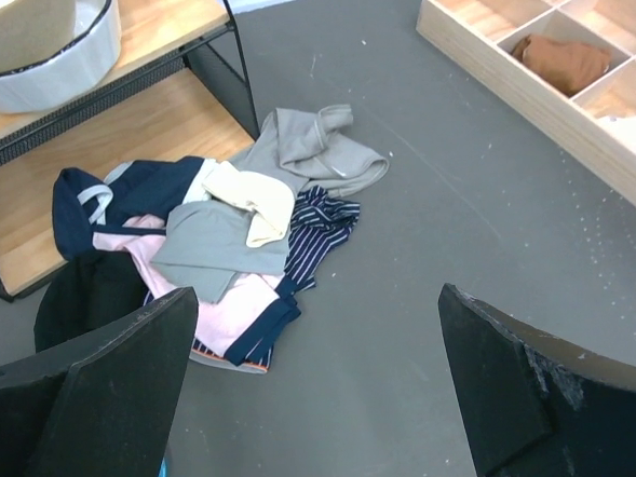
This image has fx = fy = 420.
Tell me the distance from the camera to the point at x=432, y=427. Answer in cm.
It's about 34.8 centimetres away.
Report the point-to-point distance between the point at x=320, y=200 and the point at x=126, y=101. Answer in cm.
Estimated: 26.9 centimetres.
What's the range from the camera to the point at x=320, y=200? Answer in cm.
About 42.8 centimetres.
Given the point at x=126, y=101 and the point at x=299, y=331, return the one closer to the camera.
I'd say the point at x=299, y=331.
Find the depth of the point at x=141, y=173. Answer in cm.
Its depth is about 42.8 centimetres.
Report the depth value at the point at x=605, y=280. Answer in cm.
Somewhere near 40.4 centimetres.
